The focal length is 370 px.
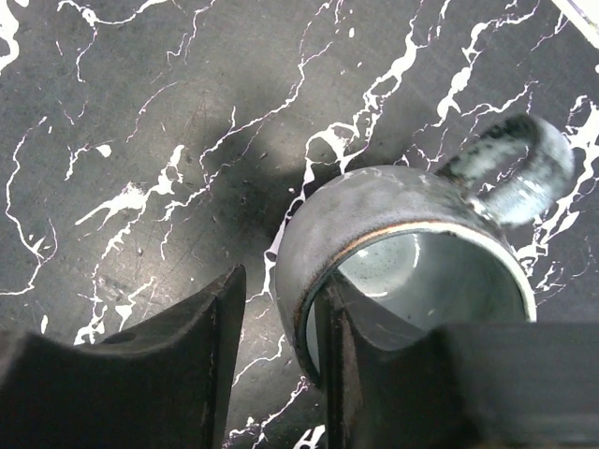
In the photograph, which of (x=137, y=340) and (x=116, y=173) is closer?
(x=137, y=340)

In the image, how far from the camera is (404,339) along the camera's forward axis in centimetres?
7.2

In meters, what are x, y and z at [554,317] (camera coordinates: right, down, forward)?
(0.171, 0.060, 0.245)

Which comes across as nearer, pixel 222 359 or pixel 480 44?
pixel 222 359

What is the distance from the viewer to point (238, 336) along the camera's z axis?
0.137 metres

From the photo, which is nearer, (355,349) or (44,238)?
(355,349)

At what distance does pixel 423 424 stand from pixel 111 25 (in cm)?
19.2

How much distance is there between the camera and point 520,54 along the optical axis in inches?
7.86

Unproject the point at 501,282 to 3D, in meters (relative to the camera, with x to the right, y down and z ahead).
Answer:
(0.075, 0.020, 0.137)

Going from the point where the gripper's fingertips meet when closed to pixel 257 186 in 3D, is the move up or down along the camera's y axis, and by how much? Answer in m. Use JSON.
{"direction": "up", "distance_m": 0.038}

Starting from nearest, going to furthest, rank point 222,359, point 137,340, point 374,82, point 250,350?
point 137,340
point 222,359
point 374,82
point 250,350

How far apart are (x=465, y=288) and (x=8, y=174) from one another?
8.42 inches

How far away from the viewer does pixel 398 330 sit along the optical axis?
7.8cm

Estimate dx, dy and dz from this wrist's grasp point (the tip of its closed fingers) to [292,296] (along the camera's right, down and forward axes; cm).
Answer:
(0.5, 0.7, -1.9)

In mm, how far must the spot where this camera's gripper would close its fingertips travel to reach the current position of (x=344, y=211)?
40

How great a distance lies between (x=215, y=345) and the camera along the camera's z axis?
0.313ft

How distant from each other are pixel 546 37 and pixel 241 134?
175 mm

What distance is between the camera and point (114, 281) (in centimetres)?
18.8

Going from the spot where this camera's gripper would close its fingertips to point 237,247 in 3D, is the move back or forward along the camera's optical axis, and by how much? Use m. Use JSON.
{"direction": "forward", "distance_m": 0.046}

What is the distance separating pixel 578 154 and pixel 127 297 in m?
0.272

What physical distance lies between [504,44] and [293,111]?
0.122 meters

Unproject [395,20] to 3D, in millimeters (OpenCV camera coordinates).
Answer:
(48, -105, 184)

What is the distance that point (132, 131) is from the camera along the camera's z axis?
0.571 feet

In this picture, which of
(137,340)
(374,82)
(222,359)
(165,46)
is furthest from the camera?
(374,82)

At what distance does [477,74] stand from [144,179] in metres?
0.183

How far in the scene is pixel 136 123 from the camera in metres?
0.173

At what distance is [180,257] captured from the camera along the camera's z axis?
0.628 feet
